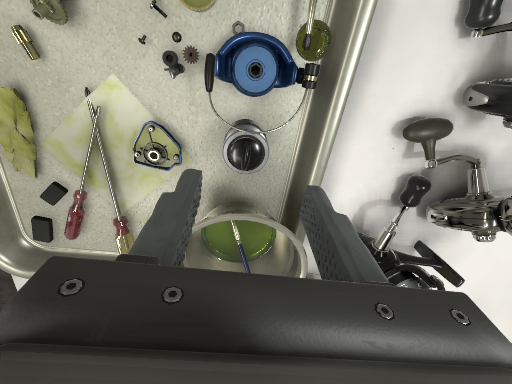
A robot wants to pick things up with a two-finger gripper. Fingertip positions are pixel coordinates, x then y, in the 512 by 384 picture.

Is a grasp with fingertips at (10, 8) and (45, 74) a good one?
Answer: Yes

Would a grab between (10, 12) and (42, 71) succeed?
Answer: Yes

